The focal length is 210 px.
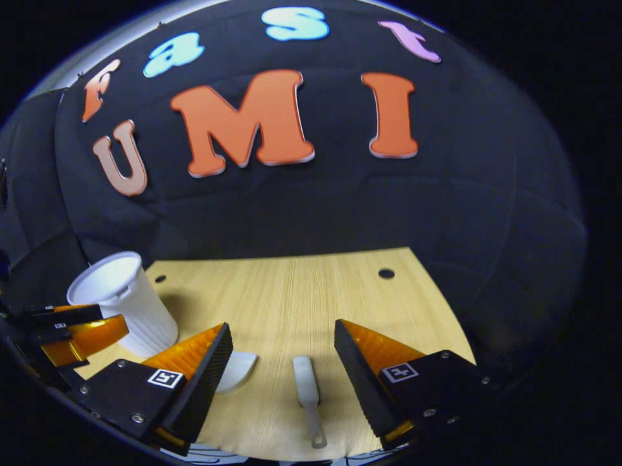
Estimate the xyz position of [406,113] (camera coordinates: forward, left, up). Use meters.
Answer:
(0.360, -0.220, 0.293)

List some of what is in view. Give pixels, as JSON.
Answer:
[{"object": "small white broom", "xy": [308, 389]}, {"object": "bin", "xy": [125, 310]}, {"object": "dustpan", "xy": [241, 367]}]

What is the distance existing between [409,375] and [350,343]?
1.83 inches

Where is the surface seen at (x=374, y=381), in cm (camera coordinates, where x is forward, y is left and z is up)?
(6.3, -3.0, -6.5)

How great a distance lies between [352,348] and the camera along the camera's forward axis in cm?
9.4

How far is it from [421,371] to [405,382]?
0.41 inches

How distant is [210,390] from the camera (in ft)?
0.215

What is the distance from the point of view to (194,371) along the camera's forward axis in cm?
6.4

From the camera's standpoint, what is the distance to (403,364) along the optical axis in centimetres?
6.7

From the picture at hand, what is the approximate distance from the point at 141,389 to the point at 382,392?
0.291 ft

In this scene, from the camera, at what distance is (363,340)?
101 mm

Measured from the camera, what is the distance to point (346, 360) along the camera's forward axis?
4.04 inches

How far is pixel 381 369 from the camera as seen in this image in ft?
0.218

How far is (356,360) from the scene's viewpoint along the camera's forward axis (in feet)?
0.282

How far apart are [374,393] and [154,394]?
0.082 metres
